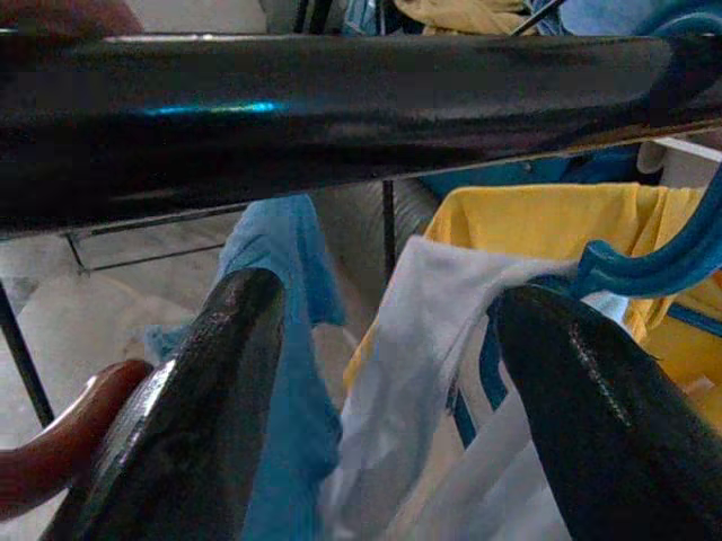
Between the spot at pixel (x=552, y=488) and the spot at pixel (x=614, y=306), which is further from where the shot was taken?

the spot at pixel (x=614, y=306)

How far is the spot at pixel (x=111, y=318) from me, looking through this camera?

102.1 centimeters

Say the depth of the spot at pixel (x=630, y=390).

6.3 centimeters

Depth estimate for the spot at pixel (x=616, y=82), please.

9.4 centimeters

